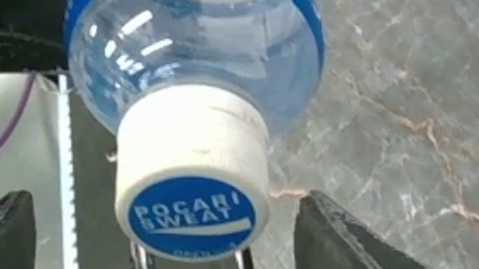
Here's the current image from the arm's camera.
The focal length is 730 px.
<question>Which is the shorter object by length in real life, the white cap at 193,136 or the bottle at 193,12?</question>
<answer>white cap</answer>
<question>The white cap at 193,136 doesn't move. Which direction in the frame, up or down, does the bottle have to travel to reach it?</question>
<answer>down</answer>
